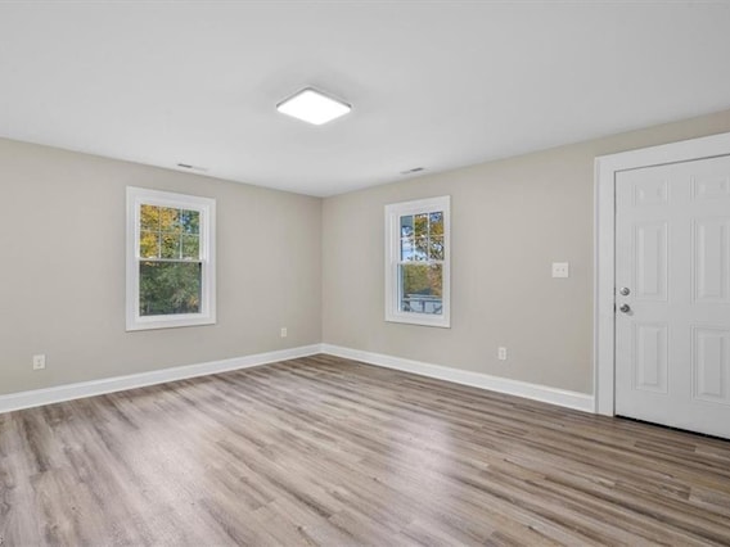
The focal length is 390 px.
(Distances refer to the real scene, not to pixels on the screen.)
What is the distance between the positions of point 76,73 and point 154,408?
2.75 metres

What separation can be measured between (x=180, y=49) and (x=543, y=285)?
356 cm

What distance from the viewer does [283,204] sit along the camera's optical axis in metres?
5.64

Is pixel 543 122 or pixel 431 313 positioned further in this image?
pixel 431 313

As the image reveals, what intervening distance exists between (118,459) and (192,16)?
2709 mm

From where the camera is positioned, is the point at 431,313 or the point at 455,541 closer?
the point at 455,541

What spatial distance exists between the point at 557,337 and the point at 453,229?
5.32ft

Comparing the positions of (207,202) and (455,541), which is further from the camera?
(207,202)

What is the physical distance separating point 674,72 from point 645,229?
1.30m

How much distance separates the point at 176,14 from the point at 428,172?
334 cm

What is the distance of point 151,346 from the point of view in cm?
433

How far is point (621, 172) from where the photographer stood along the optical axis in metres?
3.39

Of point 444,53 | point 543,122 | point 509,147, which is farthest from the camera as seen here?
point 509,147

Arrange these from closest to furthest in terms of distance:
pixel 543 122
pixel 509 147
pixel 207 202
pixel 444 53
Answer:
pixel 444 53
pixel 543 122
pixel 509 147
pixel 207 202

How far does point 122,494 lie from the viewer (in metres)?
2.13

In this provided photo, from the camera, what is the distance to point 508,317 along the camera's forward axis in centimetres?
410

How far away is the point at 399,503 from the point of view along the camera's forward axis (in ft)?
6.81

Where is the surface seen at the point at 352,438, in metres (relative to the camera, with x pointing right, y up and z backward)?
(-0.09, -1.25, -2.92)

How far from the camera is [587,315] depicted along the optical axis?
3.58 metres

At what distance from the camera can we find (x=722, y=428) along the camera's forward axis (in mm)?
2925

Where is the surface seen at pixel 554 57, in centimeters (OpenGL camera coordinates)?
(109, 124, -223)

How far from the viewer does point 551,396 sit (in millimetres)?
3758

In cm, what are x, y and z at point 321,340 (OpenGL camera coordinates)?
(-69, -108, -615)
